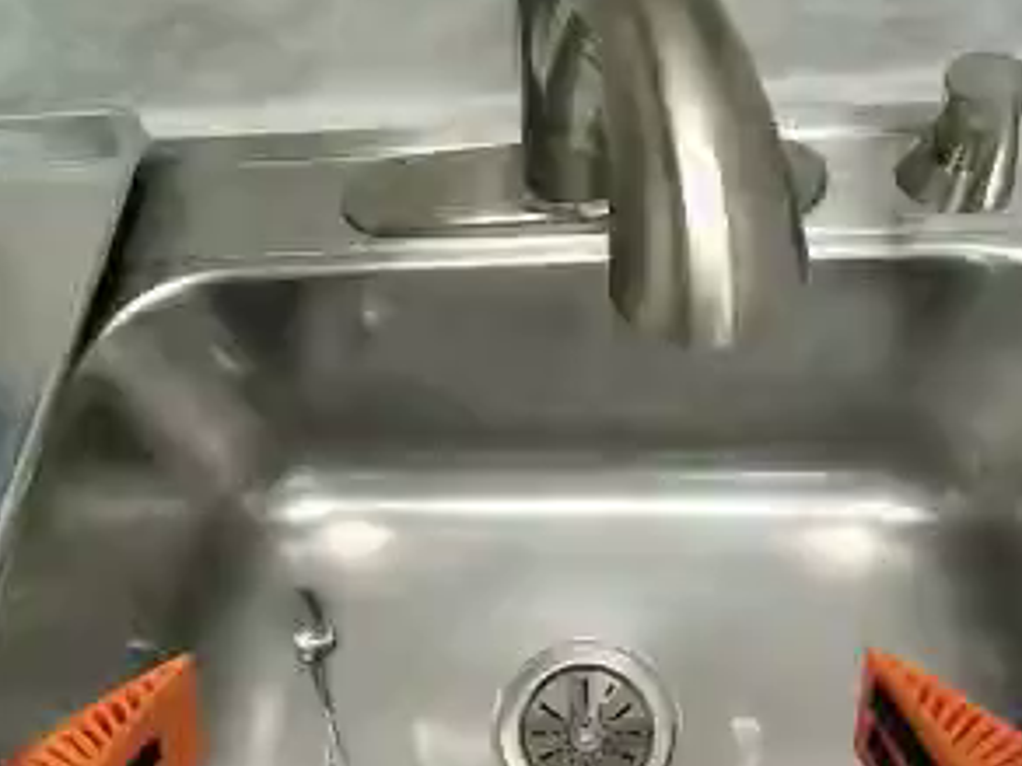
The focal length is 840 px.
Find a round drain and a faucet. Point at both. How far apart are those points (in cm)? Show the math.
Round drain: at (586, 722), depth ≈ 55.0 cm
Faucet: at (649, 127), depth ≈ 20.5 cm
Offset in the image plane ≈ 24.6 cm
Depth offset = 55.0 - 20.5 = 34.5 cm
Total distance = sqrt(offset in the image plane^2 + depth offset^2) = sqrt(24.6^2 + 34.5^2) = 42.4 cm
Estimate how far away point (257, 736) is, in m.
0.556
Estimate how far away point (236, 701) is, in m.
0.556
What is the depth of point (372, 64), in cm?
48.2
